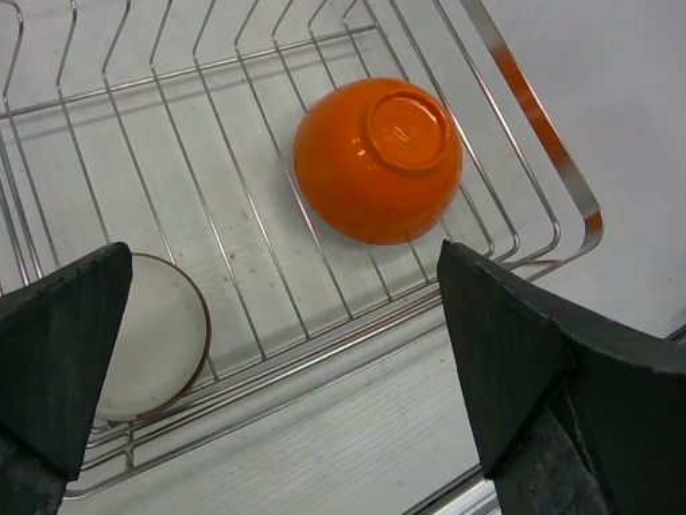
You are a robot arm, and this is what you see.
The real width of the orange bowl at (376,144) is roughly 11 cm.
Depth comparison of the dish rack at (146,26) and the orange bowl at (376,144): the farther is the dish rack.
